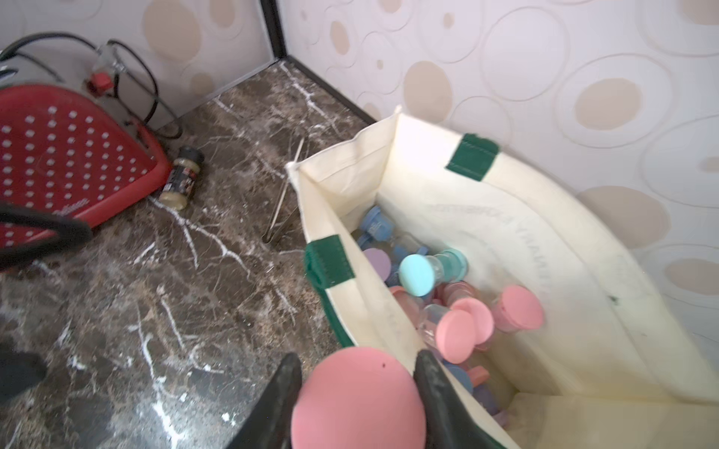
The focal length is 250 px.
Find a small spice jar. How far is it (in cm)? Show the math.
Pixel: (176, 194)
Endpoints: (170, 207), (194, 148)
Size in the image = √((194 - 170)² + (207 - 148)²) = 64 px
Actual size ≈ 10.9 cm
Depth = focal length × actual size / size in the image = 250 × 10.9 / 64 = 42.6 cm
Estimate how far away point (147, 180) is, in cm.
42.6
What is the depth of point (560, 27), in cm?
28.1
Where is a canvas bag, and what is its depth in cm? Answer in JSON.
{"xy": [610, 351], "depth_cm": 20.5}
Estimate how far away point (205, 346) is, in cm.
35.6
